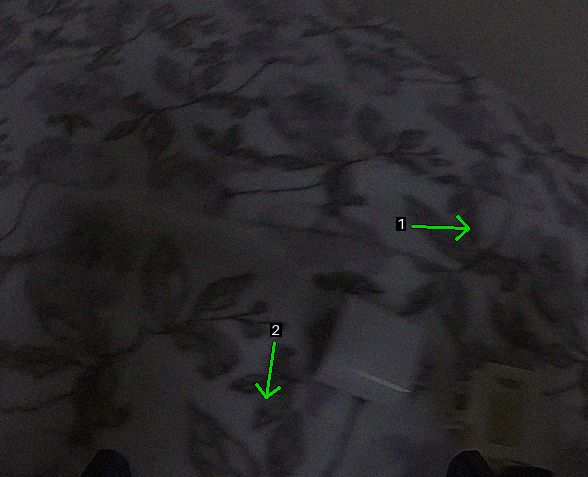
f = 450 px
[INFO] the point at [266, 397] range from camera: 20 centimetres
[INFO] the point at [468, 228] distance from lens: 28 centimetres
